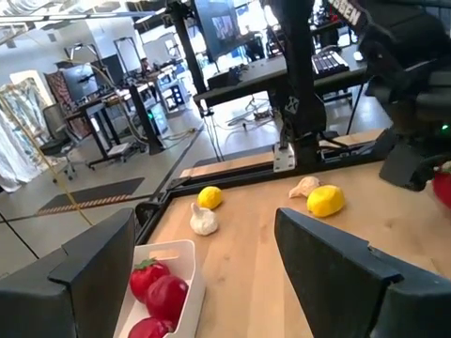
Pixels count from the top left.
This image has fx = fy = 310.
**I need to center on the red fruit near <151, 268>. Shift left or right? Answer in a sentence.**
Relative to the end effector, the red fruit near <151, 268> falls on the left.

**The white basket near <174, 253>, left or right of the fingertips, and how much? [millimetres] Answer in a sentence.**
With respect to the gripper tips, the lateral displacement of the white basket near <174, 253> is 24 mm to the left.

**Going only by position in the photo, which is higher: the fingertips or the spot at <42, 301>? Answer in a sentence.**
The fingertips are higher in the photo.

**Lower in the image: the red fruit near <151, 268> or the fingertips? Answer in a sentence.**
In the image, the red fruit near <151, 268> appears lower than the fingertips.

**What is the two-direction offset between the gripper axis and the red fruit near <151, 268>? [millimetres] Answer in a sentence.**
The alignment correction needed for the red fruit near <151, 268> in the gripper's frame is 60 mm to the left and 256 mm down.

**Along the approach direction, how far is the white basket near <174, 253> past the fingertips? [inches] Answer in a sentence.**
Ignoring sideways offset, the white basket near <174, 253> is ahead of the fingertips along the gripper's pointing direction by 13.2 in.

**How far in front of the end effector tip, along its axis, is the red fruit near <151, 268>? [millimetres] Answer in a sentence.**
The approach depth from the fingertips to the red fruit near <151, 268> is about 307 mm.

